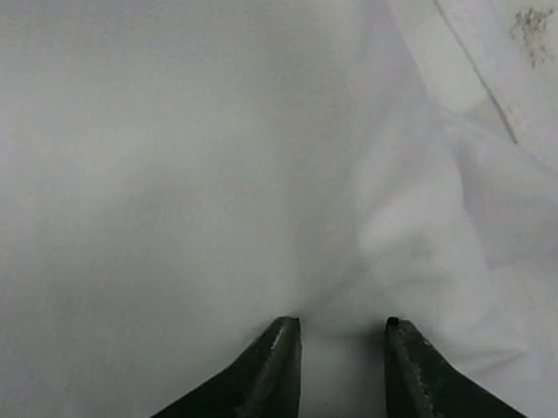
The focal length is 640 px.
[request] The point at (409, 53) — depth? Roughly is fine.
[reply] 15 centimetres
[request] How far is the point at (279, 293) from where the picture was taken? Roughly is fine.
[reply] 15 centimetres
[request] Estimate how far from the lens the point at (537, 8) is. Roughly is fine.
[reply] 17 centimetres
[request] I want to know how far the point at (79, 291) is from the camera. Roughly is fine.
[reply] 14 centimetres
